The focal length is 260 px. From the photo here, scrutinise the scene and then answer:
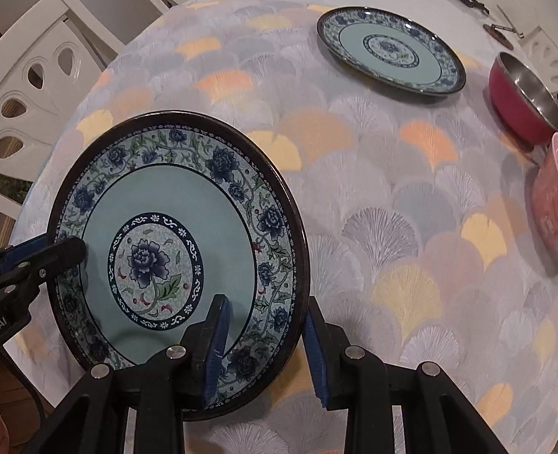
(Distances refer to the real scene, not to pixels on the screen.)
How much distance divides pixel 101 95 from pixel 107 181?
181 mm

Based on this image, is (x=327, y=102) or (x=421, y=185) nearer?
(x=421, y=185)

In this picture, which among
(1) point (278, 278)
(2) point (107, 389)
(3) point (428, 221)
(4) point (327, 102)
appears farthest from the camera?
(4) point (327, 102)

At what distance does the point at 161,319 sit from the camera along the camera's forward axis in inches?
4.93

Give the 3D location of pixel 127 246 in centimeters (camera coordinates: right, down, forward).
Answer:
(-8.9, 1.1, 13.2)

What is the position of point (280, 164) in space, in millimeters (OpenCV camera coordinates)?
(2, -44, 179)

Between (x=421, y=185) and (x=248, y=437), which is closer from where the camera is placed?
(x=248, y=437)

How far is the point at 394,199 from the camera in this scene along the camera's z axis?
16.9 centimetres

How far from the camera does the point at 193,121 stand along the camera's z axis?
0.120 m

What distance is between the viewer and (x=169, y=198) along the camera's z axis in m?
0.130

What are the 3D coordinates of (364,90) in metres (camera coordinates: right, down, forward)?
(0.079, -0.123, 0.200)

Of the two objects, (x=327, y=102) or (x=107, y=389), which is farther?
(x=327, y=102)

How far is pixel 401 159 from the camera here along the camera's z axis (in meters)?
0.178

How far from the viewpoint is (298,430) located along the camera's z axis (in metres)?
0.125

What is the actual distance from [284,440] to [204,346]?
11.1cm

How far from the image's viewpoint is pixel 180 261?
0.127 m

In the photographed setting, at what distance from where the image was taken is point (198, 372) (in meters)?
0.067

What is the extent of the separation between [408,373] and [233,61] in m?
0.278

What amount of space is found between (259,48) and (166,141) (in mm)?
177

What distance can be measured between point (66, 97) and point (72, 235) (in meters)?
0.335

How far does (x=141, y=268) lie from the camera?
13.0 centimetres

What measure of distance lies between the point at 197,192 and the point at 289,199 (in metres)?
0.050

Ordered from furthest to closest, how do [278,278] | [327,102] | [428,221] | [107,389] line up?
[327,102] > [428,221] > [278,278] > [107,389]
